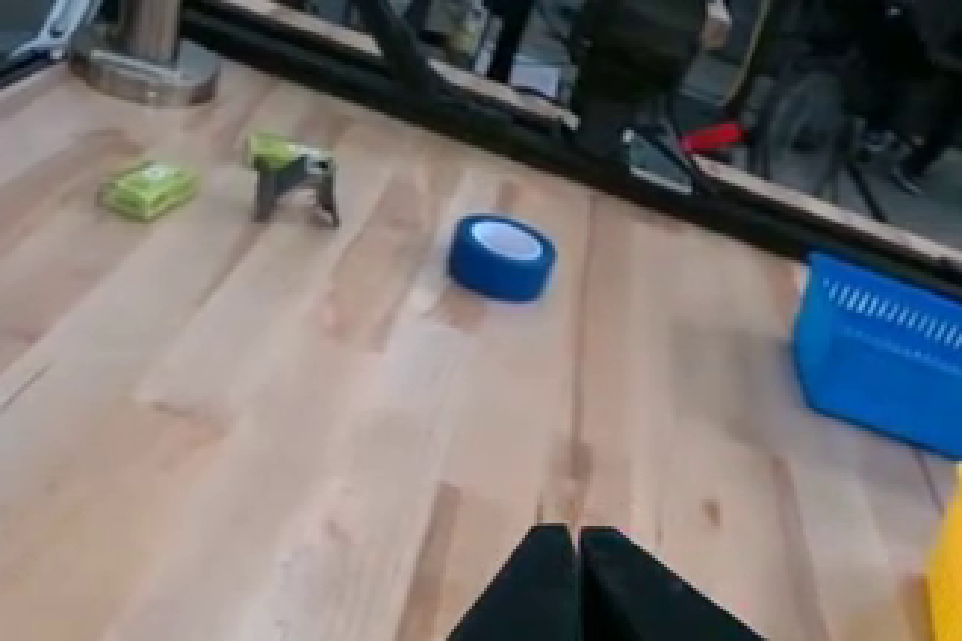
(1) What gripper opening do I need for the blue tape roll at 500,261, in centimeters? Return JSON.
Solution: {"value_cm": 5.8}
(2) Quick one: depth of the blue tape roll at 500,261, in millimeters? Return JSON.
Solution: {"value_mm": 545}
